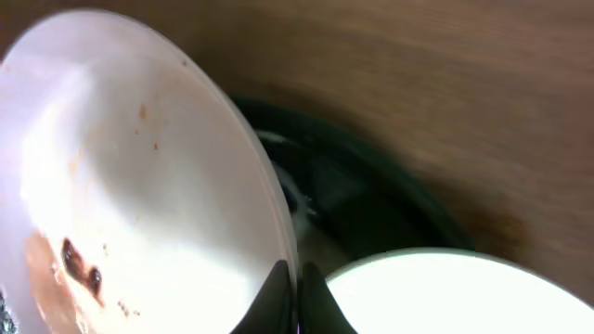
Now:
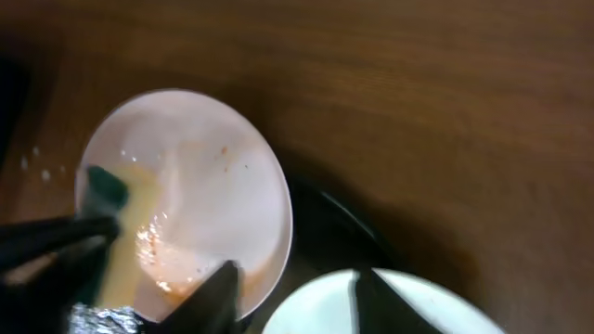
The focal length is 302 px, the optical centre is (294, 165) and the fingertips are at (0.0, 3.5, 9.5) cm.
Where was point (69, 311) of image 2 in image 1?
out of view
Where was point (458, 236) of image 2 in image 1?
[509, 199]
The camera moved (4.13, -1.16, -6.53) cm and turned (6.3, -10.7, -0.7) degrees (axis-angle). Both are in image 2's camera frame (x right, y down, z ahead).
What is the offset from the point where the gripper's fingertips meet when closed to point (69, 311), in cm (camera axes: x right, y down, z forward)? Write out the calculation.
Match in image 1: out of view, so can't triangulate
Estimated depth: about 17.1 cm
Right of the camera: about -12.9 cm
Down from the camera: about 8.3 cm
From the fingertips = (right, down, depth) - fingertips = (-12.9, 8.3, 17.1) - (0.0, 3.5, 9.5) = (-12.9, 4.8, 7.6) cm
Between the fingers? no
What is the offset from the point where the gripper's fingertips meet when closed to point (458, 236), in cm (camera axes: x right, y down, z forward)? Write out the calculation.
Match in image 1: (509, 199)
Lens distortion: small
Corrected for the turn = (509, 199) rotated by (-6.3, 10.7, 0.7) degrees = (614, 246)
Disparity in x = 614 - 458 = 156 px
Pixels from centre = 614 - 294 = 320 px
Depth = (focal length * move right - pixels from centre * move ahead) / disparity = (302 * 4.13 - 320 * (-6.53)) / 156 = (1247.26 - (-2089.6)) / 156 = 3336.86 / 156 = 21.4 cm
Right of the camera = (x - centre x) * depth / focal length = (458 - 294) * 21.4 / 302 = 11.6 cm
Down from the camera = (y - centre y) * depth / focal length = (236 - 165) * 21.4 / 302 = 5.0 cm
From the fingertips = (right, down, depth) - fingertips = (11.6, 5.0, 21.4) - (0.0, 3.5, 9.5) = (11.6, 1.5, 11.9) cm
Between the fingers? no
